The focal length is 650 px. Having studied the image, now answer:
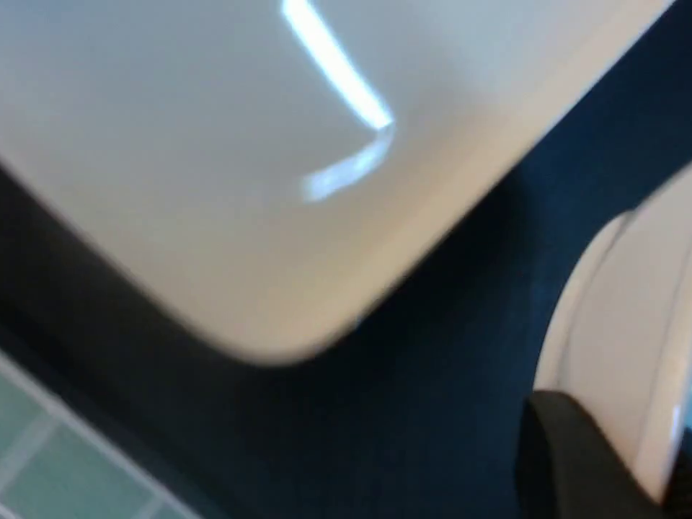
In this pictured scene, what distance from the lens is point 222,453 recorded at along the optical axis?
0.772 ft

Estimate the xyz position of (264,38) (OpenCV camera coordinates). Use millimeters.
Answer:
(-26, -70, 209)

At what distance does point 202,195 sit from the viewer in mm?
211

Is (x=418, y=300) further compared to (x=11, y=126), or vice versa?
(x=418, y=300)

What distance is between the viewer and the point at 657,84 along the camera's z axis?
0.249 metres

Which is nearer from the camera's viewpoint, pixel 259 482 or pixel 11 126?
pixel 11 126

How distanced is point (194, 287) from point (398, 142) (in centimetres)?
8.4

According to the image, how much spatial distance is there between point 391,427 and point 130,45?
0.161 metres

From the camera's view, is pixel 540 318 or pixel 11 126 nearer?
pixel 11 126

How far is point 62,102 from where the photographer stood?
0.643 feet

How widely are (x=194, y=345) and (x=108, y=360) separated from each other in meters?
0.029

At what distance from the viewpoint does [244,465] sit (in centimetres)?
23.8

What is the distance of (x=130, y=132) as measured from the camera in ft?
0.665

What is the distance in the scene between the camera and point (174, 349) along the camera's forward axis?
0.741 ft

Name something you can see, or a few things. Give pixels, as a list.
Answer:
- small white dish (623, 324)

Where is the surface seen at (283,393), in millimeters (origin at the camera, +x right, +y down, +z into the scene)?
(-23, 49, 237)

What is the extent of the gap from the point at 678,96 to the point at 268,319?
17.7 cm

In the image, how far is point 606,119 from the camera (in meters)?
0.248
